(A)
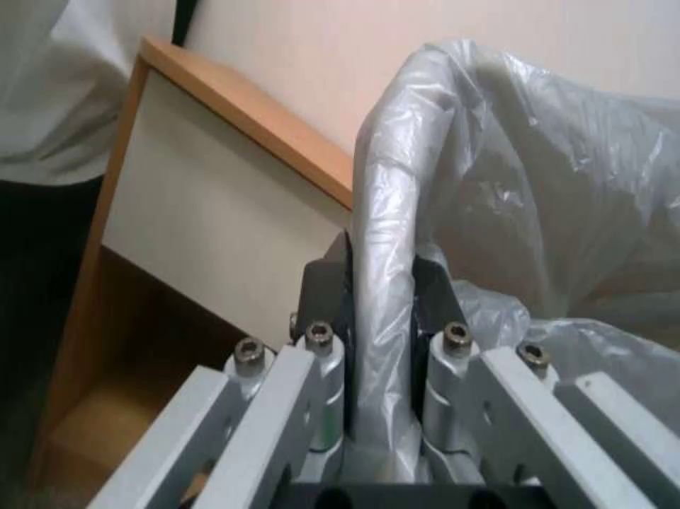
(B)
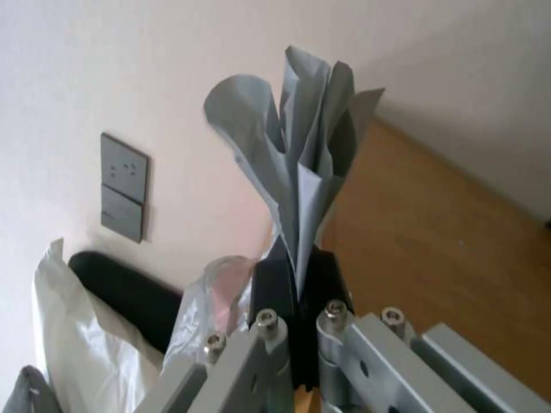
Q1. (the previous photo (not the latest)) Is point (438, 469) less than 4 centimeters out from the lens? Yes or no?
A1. no

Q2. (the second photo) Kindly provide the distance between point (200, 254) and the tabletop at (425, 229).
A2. Looks like 43.5 centimeters.

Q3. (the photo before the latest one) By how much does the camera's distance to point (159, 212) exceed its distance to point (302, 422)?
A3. I'd say 25.9 centimeters.

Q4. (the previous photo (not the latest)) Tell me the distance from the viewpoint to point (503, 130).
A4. Close to 15.2 centimeters.

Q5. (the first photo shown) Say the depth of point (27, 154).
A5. 29.0 centimeters, roughly.

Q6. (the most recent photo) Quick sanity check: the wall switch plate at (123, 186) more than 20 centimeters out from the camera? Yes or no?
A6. yes

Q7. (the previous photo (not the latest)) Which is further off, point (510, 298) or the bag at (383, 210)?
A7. It would be point (510, 298).

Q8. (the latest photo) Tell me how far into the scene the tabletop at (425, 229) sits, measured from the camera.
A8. Roughly 27.7 centimeters from the viewpoint.

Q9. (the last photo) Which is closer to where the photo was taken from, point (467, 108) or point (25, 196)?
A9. Pretty sure it's point (467, 108).

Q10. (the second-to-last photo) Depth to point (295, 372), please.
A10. Roughly 7.9 centimeters from the viewpoint.

